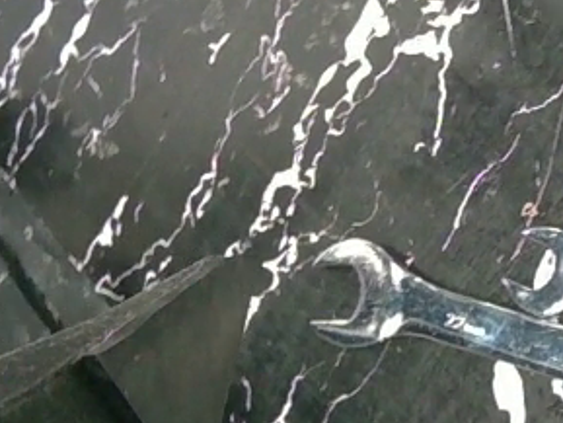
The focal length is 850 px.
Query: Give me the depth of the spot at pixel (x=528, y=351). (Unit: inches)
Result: Maybe 12in.
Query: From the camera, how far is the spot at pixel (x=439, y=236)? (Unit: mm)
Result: Depth: 331mm.
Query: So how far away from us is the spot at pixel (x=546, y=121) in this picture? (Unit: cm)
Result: Its depth is about 31cm.
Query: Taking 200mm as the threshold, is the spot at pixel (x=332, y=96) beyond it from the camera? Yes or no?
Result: Yes
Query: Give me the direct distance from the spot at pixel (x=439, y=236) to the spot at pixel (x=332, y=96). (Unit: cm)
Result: Estimated: 8cm.
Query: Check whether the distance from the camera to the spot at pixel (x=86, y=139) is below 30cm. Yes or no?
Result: No
